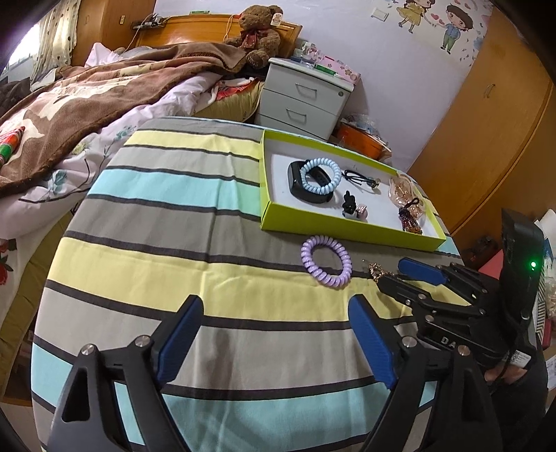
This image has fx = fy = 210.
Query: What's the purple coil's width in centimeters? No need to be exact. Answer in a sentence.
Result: Edge to edge, the purple coil spans 5 cm.
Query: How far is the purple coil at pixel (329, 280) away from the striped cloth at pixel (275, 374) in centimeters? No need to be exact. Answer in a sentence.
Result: As the crow flies, the purple coil at pixel (329, 280) to the striped cloth at pixel (275, 374) is 9 cm.
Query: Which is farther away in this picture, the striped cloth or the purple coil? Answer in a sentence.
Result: Of the striped cloth and the purple coil, the one with the larger depth is the purple coil.
